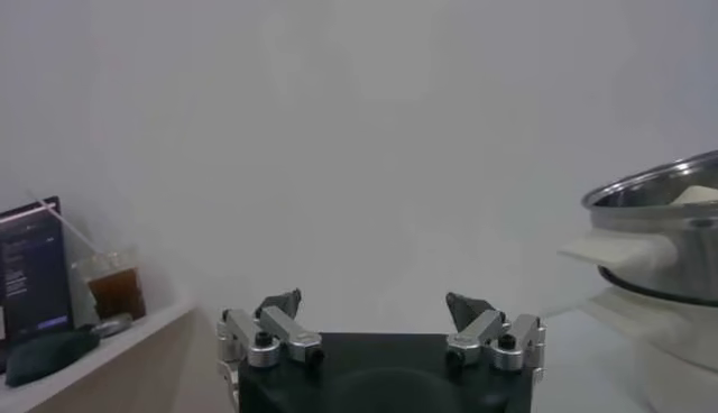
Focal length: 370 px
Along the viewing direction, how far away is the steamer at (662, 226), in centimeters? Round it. 27 cm, roughly.
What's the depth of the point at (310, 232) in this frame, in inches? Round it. 26 in, roughly.
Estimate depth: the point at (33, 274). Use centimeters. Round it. Looks like 65 cm.
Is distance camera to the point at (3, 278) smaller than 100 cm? yes
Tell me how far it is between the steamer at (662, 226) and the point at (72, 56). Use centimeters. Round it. ~90 cm
